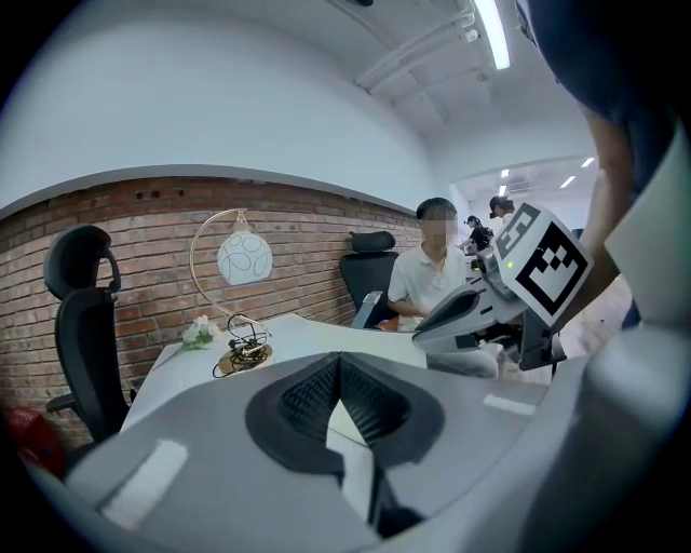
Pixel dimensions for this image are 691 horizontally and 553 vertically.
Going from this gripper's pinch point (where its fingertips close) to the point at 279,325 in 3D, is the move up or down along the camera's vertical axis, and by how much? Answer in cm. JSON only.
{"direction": "down", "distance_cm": 16.7}

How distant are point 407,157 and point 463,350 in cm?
225.6

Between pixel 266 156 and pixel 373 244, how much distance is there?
0.794 metres

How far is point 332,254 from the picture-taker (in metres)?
1.027

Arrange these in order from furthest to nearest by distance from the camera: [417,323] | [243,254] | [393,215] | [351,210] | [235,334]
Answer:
[393,215] → [351,210] → [417,323] → [235,334] → [243,254]

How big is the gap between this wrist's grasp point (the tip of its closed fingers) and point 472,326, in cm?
11.4

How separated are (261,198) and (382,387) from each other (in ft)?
2.973

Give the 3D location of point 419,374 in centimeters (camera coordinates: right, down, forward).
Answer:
(4.0, 5.0, 7.0)

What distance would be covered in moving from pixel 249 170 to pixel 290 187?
0.941ft

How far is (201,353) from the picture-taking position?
0.414 meters

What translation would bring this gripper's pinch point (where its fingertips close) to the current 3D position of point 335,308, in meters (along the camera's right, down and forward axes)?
(-0.042, 0.166, 0.924)

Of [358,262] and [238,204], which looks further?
[358,262]

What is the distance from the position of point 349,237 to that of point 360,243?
16.0 cm

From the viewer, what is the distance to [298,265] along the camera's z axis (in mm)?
875

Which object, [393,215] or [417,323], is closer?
[417,323]

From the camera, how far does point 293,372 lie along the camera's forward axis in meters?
0.076

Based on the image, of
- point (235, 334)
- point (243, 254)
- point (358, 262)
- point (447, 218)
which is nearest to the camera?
point (243, 254)

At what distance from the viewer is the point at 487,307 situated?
0.403 feet

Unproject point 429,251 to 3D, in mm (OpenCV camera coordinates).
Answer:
(444, -117, 756)

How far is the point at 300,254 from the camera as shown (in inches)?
34.81

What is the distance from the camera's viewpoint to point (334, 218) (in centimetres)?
104.7

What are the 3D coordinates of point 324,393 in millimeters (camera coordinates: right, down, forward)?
(-9, 69, 82)

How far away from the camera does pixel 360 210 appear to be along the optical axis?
1.222 meters

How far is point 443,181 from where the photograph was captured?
2.330 metres

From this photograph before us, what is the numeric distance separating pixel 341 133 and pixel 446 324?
1.315 metres

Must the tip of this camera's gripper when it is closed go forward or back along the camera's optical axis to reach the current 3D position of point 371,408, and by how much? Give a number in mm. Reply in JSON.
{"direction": "back", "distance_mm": 40}

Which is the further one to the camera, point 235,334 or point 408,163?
point 408,163
